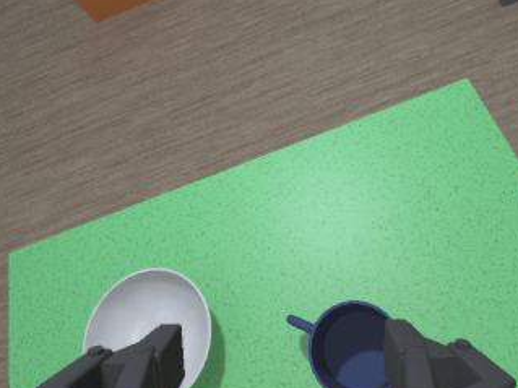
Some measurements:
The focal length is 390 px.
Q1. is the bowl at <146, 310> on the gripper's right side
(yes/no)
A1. No

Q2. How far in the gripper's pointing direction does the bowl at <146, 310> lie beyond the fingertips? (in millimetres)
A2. 335 mm

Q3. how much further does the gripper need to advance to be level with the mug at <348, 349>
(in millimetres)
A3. 274 mm

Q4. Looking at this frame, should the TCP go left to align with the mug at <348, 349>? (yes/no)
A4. No

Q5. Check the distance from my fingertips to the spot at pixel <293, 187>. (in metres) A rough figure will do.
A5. 0.39 m

